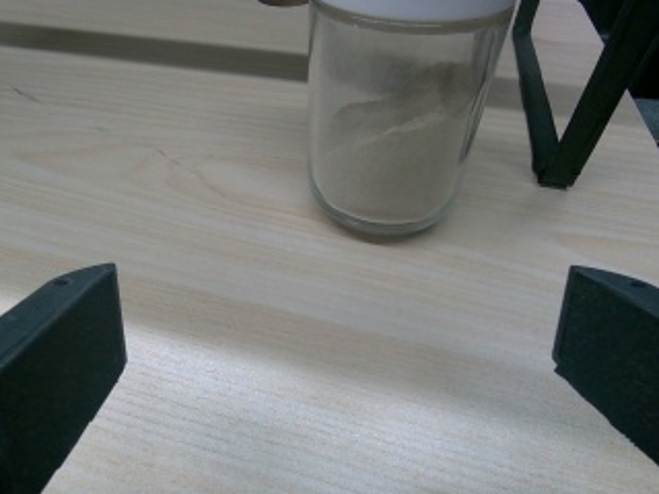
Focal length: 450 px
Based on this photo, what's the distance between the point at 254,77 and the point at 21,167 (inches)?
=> 7.7 in
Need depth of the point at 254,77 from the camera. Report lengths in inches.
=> 15.0 in
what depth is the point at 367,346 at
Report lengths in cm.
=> 20.1 cm
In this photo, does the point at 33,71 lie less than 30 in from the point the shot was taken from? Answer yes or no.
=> yes
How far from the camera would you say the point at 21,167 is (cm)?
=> 27.5 cm
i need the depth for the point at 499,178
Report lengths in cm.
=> 29.7 cm
